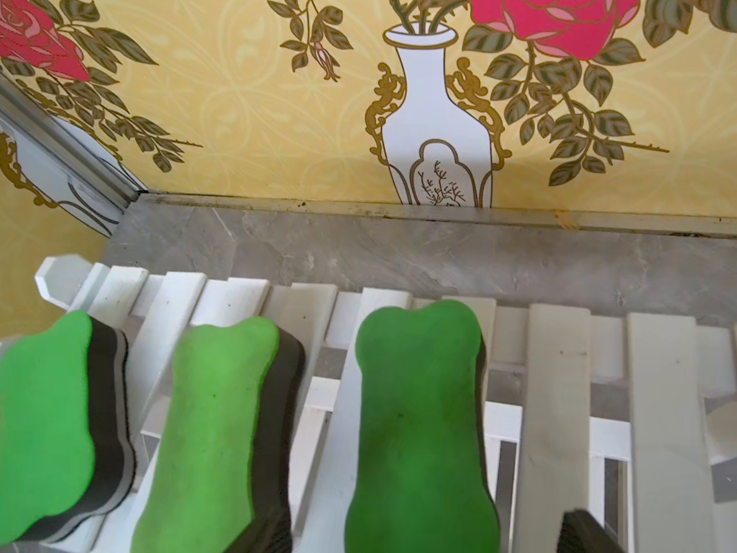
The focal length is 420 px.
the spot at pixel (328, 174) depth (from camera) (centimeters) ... 56.5
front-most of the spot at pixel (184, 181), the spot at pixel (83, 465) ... spot at pixel (83, 465)
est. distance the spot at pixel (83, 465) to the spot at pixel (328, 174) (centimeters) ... 46.3
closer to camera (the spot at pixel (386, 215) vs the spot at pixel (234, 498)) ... spot at pixel (234, 498)
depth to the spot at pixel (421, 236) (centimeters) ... 51.5
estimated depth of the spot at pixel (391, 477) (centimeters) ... 10.7
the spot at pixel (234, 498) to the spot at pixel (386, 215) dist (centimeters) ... 46.0
